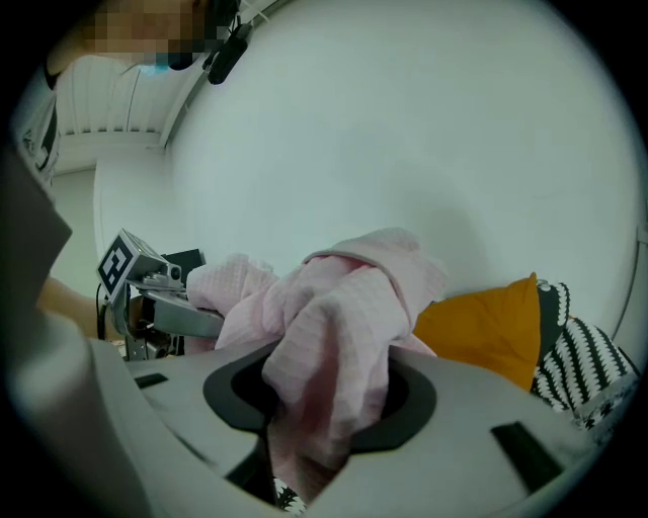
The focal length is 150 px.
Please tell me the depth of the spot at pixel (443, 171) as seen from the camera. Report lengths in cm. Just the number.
33.2
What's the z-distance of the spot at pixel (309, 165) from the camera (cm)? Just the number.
53.1
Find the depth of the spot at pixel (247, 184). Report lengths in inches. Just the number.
28.3
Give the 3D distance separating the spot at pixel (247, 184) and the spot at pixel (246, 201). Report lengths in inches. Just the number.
3.7
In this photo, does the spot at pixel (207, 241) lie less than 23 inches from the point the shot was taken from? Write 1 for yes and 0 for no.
0
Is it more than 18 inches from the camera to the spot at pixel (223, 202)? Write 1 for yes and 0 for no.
1
